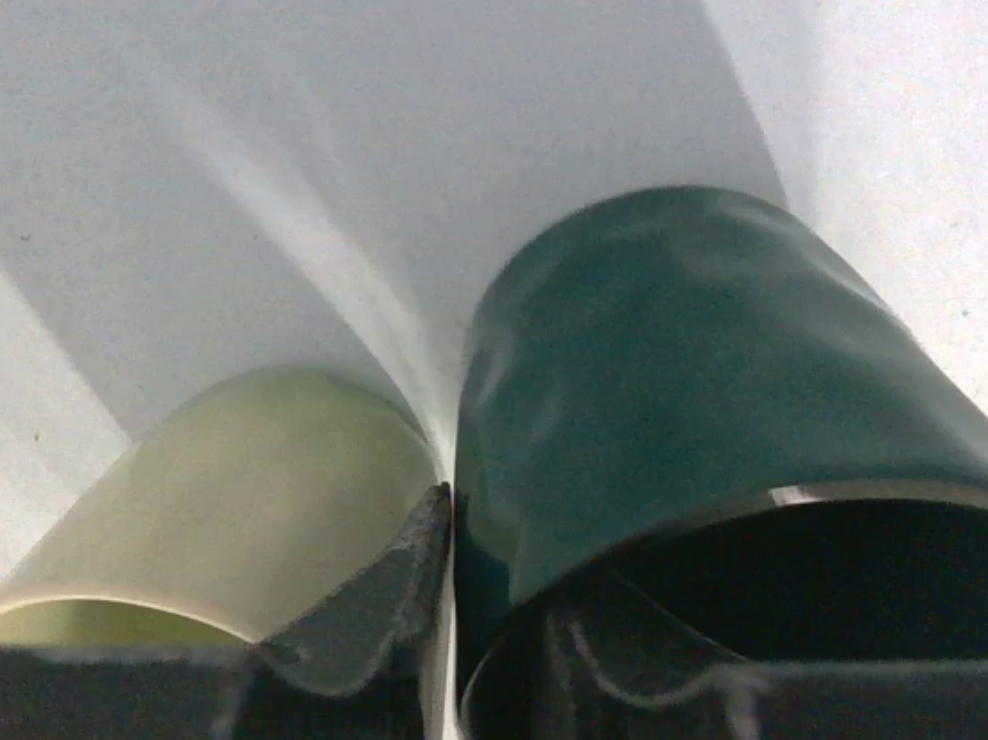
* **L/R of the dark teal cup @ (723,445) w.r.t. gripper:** Right.
